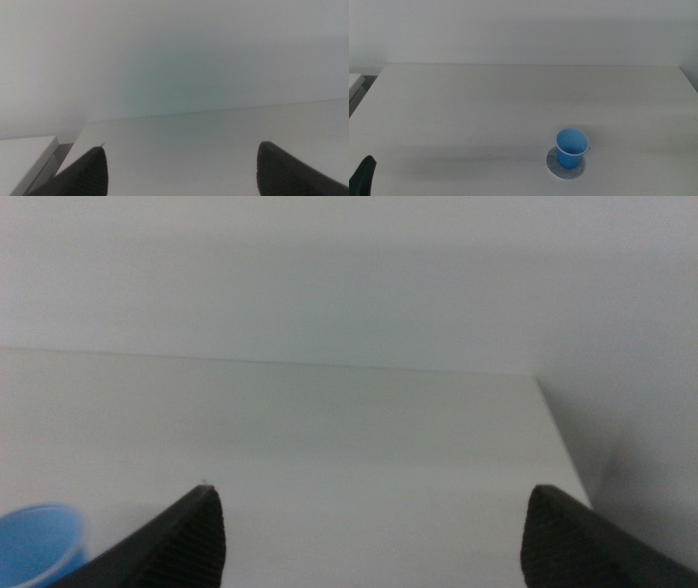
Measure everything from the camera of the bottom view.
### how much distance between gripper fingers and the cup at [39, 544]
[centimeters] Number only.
32.2

